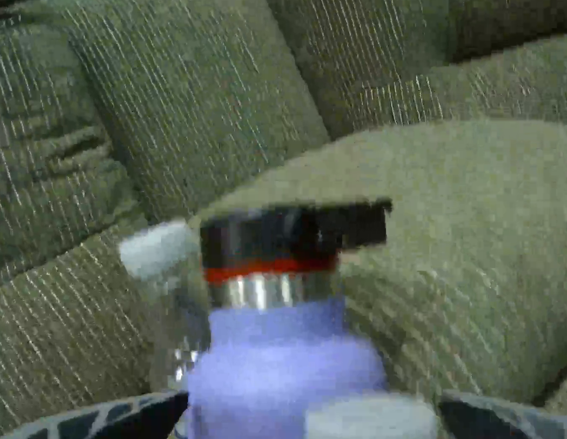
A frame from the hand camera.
> So how far away from us is the spot at pixel (155, 260) in this picture, in inches?
7.1 inches
> So how far away from us is the spot at pixel (52, 192) in this picture, in inches?
14.1 inches
> Okay, the spot at pixel (447, 137) versus the spot at pixel (548, 421): which one's closer to the camera?
the spot at pixel (548, 421)
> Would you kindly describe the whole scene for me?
A purple bottle with a black lid, a red ring and a silver neck stands near the camera, with a clear, white-capped bottle just behind it to the left. A rounded white object is partly visible at the bottom edge, along with dark patterned shapes at both lower corners. Green, textured upholstery fills the background.
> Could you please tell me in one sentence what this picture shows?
It shows a slightly blurry, close view of a purple bottle with a black lid and a clear bottle with a white cap, in front of green upholstered cushions.
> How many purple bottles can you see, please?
There is one purple bottle.
> As seen in the photo, which lies farther from the camera: the flask at (272, 394) or the spot at pixel (66, 55)?
the spot at pixel (66, 55)
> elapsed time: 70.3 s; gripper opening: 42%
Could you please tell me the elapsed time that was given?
The elapsed time given is 70.3 s.
